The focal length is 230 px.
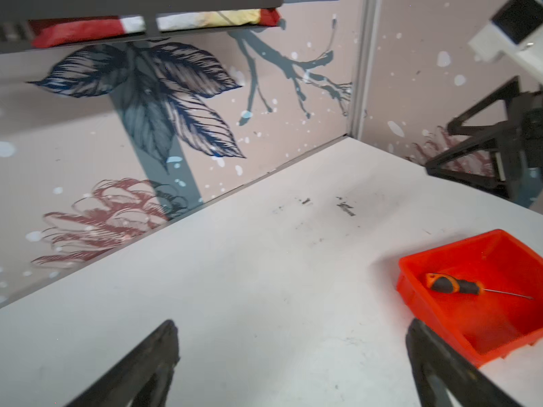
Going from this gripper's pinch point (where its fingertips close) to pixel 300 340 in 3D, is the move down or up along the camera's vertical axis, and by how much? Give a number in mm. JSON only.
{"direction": "down", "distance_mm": 125}

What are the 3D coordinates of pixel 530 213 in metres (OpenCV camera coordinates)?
(0.541, 0.019, 0.434)

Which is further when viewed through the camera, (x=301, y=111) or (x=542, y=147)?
(x=301, y=111)

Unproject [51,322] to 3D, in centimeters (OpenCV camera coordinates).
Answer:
(-32.7, 16.6, 37.4)

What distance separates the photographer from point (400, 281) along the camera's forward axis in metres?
0.322

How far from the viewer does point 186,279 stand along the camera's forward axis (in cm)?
40.4

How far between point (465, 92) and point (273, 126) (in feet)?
1.552

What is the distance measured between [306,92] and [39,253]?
0.660 meters

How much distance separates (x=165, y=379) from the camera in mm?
91

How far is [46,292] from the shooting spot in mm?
413

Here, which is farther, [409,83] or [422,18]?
[409,83]

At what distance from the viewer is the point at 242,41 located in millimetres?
484

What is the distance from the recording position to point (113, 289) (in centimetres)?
40.4

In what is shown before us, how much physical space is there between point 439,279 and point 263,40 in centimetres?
54.9

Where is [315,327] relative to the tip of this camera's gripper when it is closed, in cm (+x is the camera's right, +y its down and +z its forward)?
(5.6, 11.5, 22.6)

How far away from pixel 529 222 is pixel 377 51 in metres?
0.541

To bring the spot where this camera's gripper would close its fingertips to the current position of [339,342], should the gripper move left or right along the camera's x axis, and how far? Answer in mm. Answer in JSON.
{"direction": "right", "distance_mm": 86}

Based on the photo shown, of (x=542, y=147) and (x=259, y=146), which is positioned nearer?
(x=542, y=147)

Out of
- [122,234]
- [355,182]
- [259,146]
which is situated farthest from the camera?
[259,146]

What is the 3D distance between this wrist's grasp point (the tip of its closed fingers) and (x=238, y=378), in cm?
25.2

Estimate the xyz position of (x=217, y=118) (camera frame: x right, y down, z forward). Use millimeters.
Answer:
(-121, -180, 526)

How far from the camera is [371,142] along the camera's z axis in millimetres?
777

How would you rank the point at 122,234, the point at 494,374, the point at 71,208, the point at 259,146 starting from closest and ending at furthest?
the point at 494,374 < the point at 71,208 < the point at 122,234 < the point at 259,146

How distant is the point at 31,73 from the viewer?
345 millimetres

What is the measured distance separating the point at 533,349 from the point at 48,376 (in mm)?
619

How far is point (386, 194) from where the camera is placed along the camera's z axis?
517 mm

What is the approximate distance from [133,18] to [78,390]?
41.3 cm
